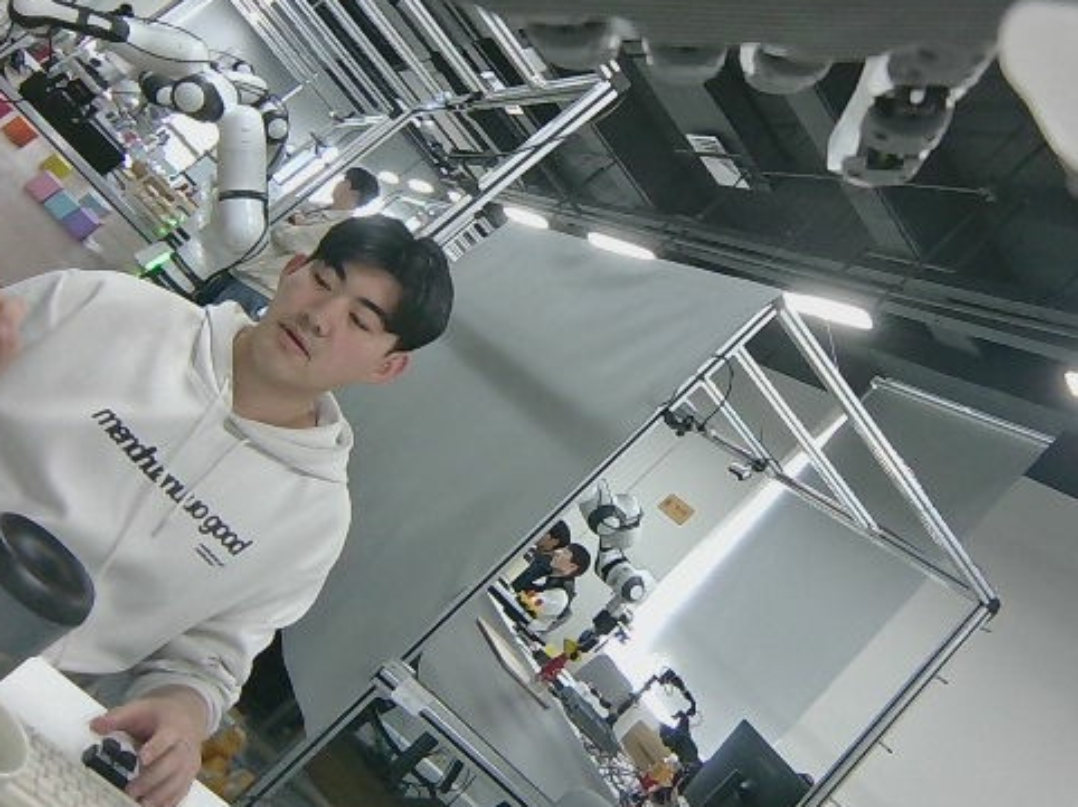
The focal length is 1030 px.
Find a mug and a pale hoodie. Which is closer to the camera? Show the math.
Mug: pixel (1, 741), depth ~ 65.6 cm
Pale hoodie: pixel (204, 517), depth ~ 122.1 cm
Compare the depths: 65.6 < 122.1
Answer: mug
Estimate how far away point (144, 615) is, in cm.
119.5
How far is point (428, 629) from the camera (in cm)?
220.3
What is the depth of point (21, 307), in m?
1.20
